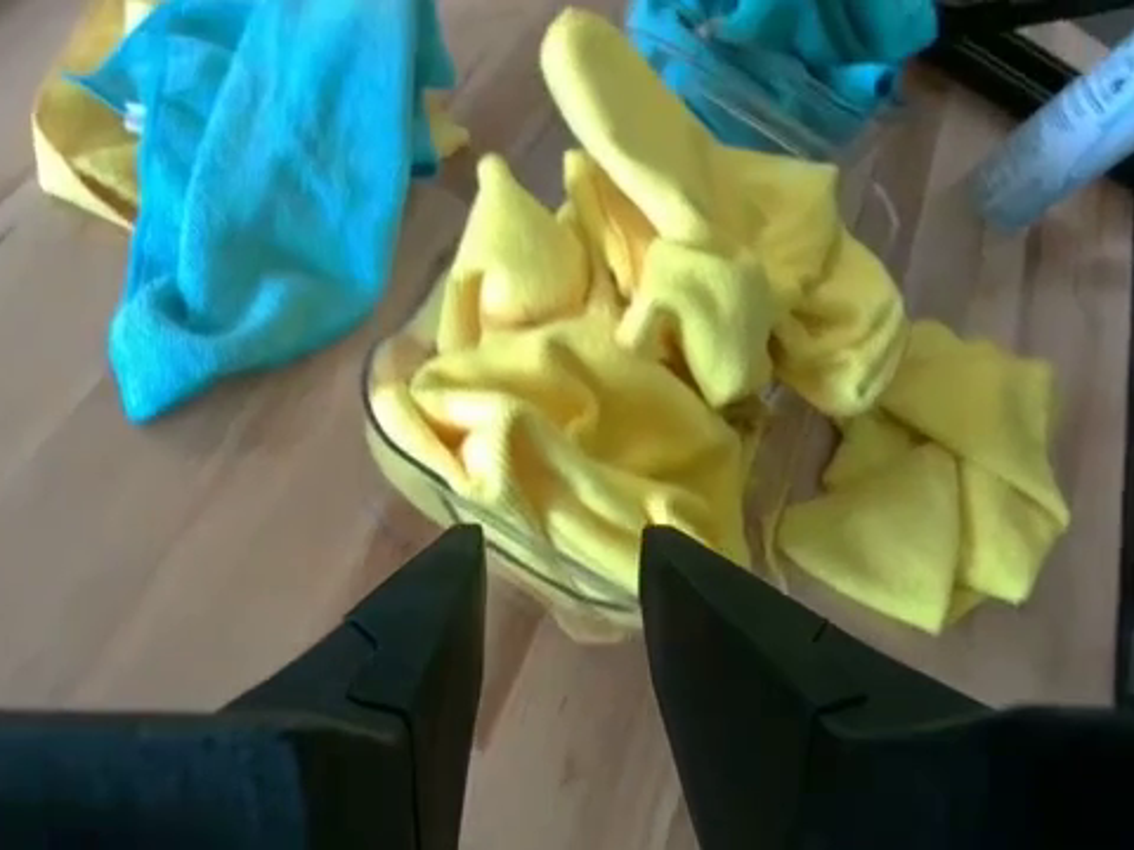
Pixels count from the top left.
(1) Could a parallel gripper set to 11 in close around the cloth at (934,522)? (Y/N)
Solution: Y.
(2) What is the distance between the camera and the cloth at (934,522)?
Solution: Roughly 15.7 in.
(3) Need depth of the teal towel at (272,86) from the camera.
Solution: Roughly 14.1 in.
